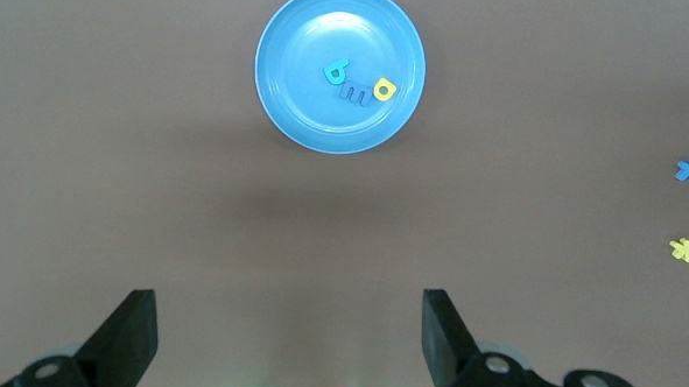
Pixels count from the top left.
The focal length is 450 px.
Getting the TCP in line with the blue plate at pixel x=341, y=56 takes 1 in to the right and 5 in up.
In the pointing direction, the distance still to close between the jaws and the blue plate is 15 in.
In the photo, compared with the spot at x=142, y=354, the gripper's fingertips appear higher.
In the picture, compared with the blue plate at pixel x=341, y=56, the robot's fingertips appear lower.
